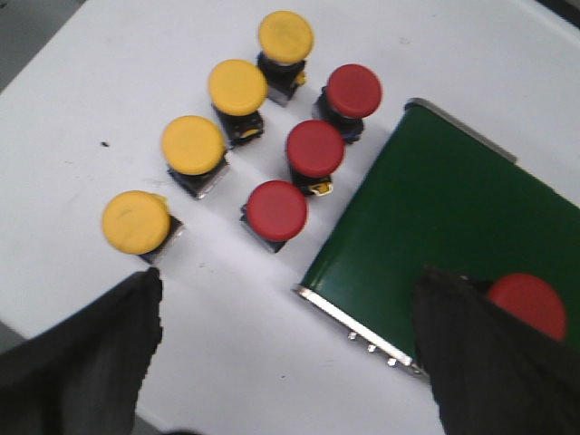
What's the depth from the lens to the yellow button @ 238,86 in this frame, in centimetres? 28.6 cm
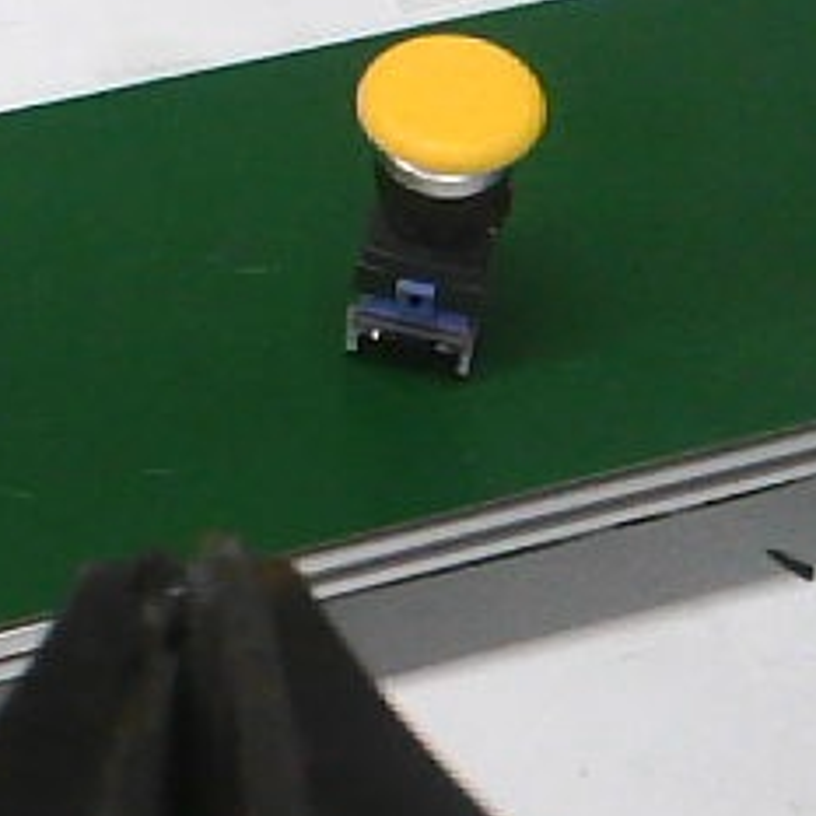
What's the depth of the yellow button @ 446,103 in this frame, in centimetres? 34.8 cm
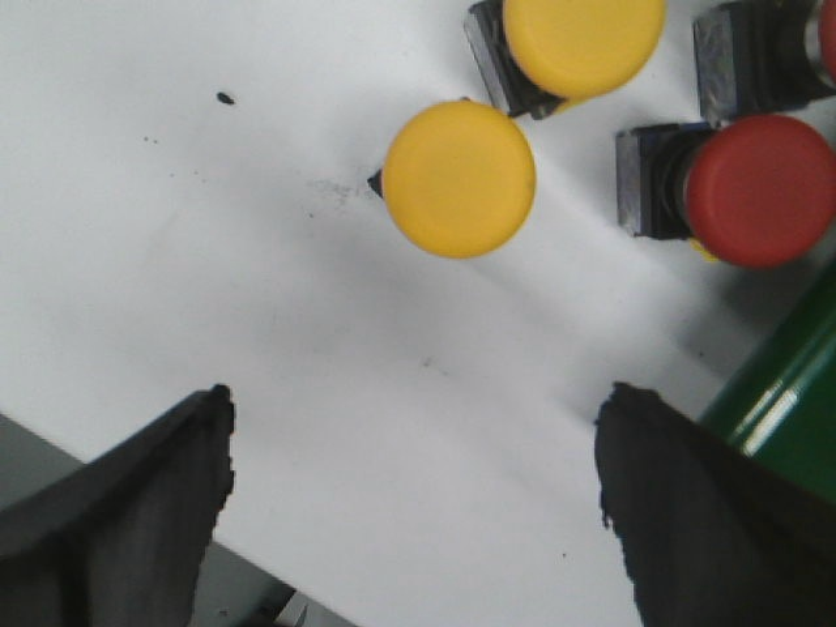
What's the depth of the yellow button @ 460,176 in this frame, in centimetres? 15.6 cm
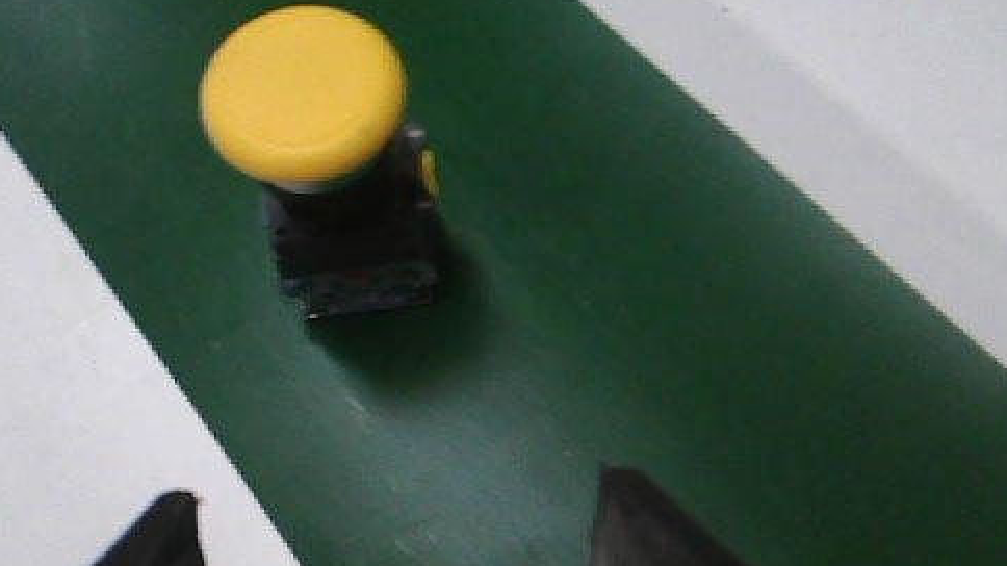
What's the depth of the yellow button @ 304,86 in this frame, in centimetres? 19.1 cm
